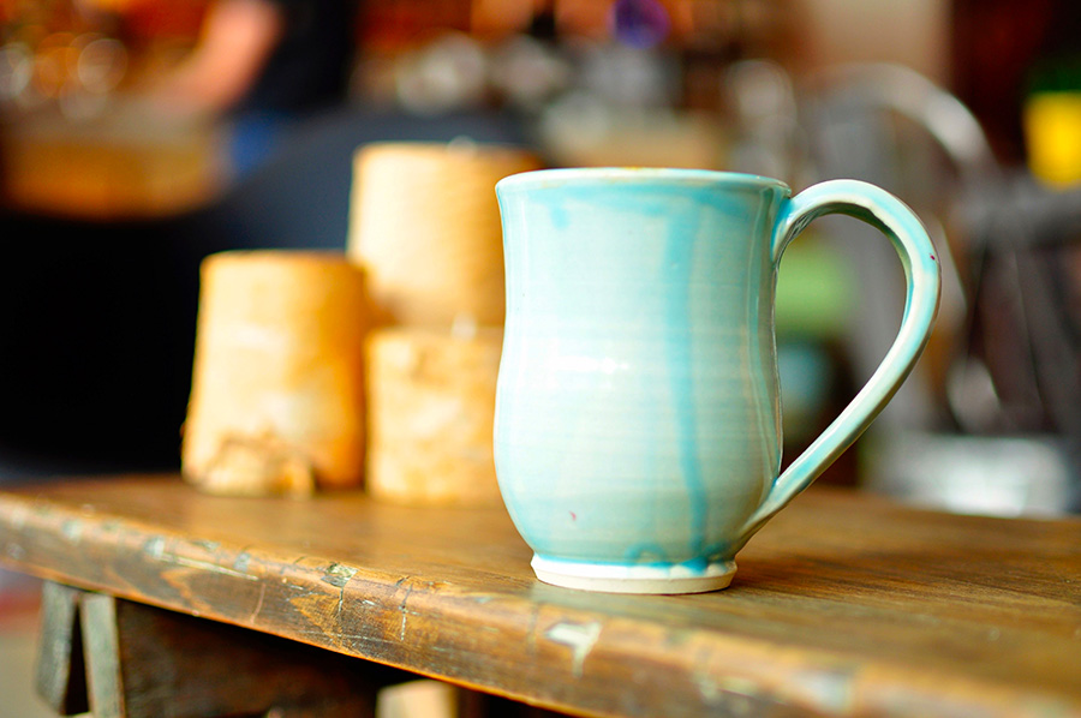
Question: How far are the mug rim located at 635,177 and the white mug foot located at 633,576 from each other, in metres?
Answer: 0.112 metres.

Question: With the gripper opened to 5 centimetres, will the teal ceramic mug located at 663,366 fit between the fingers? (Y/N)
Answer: N.

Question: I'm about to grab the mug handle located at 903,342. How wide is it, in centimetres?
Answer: 4.7 centimetres.

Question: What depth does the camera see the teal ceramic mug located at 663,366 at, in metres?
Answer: 0.496 metres.

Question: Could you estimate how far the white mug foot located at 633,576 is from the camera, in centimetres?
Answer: 49.5 centimetres.

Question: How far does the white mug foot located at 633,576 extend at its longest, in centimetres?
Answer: 5.4 centimetres.

